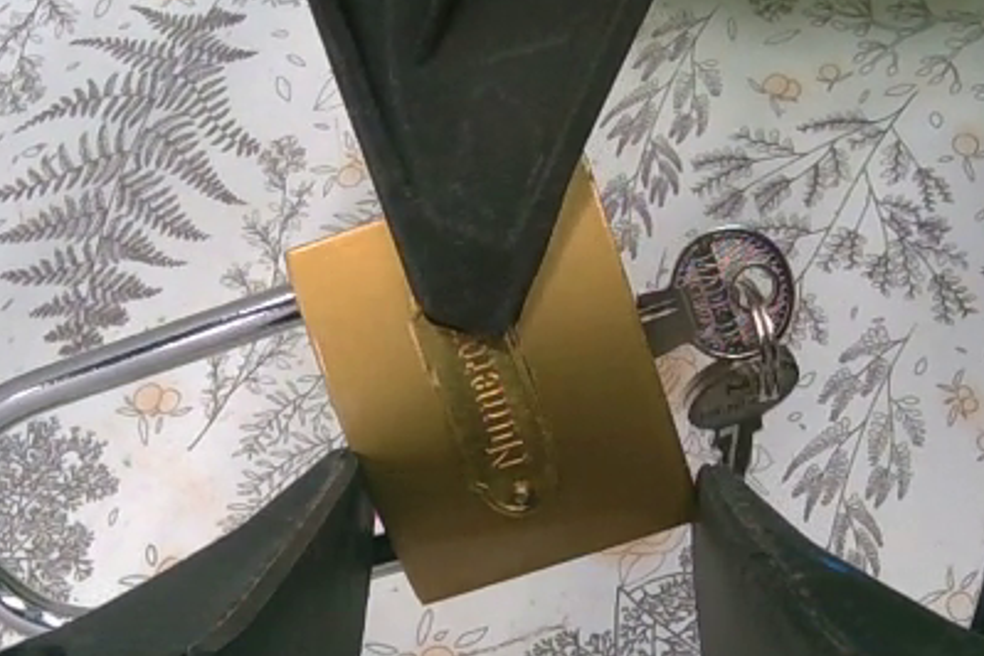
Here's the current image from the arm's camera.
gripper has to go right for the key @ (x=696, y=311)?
yes
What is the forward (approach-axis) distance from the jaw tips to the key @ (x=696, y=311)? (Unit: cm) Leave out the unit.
1.3
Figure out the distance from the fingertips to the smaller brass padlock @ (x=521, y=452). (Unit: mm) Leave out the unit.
13
